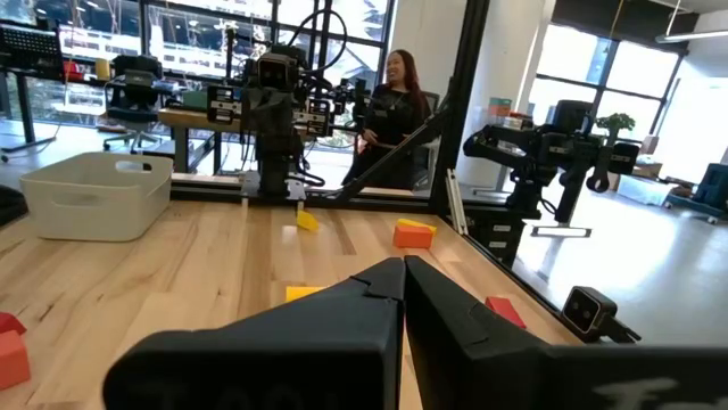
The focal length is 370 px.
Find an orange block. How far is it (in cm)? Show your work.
Position in the image: (413, 237)
Edge pixels: (394, 234), (431, 239)
Size in the image = √((431 - 394)² + (239 - 234)²) = 37 px
True size ≈ 6.7 cm
Distance = focal length × true size / size in the image = 370 × 6.7 / 37 = 67.0 cm
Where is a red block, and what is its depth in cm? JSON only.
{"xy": [11, 324], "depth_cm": 31.2}
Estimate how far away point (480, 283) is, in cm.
55.4
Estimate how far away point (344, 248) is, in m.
0.598
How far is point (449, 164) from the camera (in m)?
0.808
